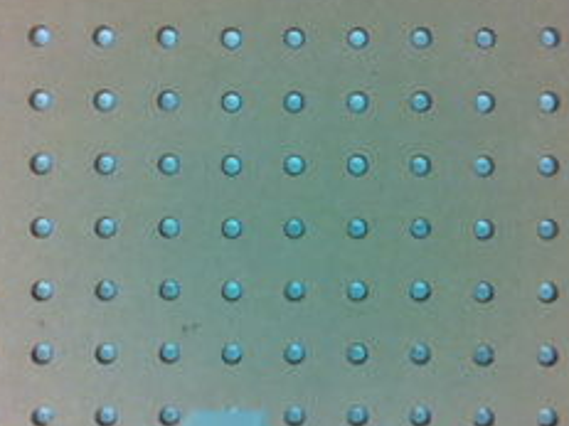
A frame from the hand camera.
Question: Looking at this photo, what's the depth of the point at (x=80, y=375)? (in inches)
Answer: Around 12.1 inches

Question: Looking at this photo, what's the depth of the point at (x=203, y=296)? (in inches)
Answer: Around 12.0 inches

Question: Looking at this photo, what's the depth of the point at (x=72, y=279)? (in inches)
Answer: Around 12.1 inches

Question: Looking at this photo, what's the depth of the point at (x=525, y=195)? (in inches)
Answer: Around 11.9 inches

